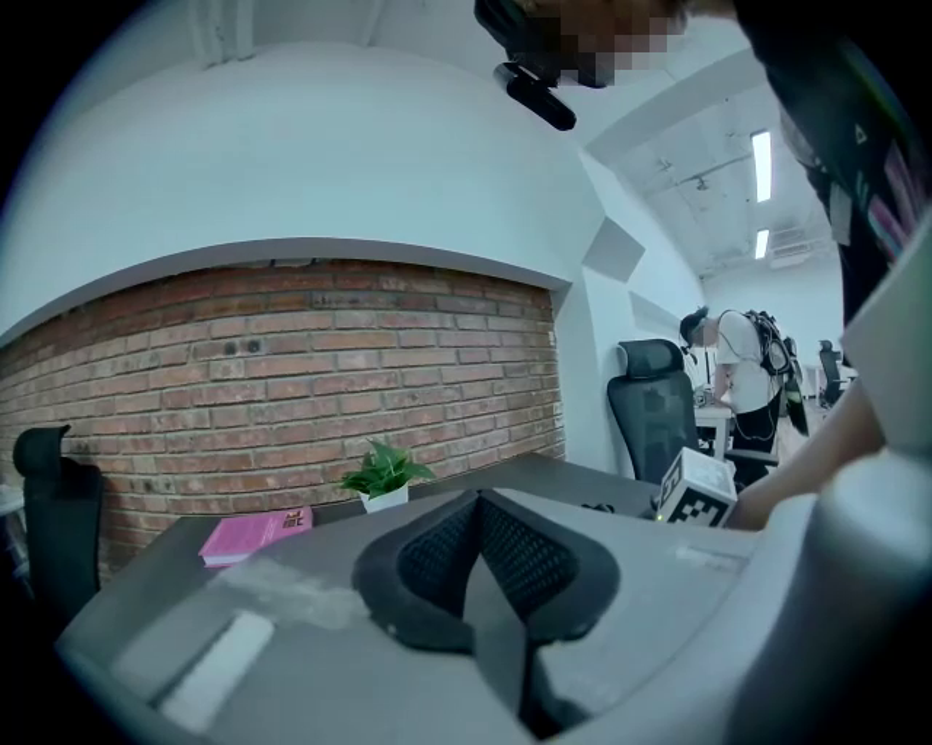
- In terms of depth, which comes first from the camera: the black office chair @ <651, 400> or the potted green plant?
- the potted green plant
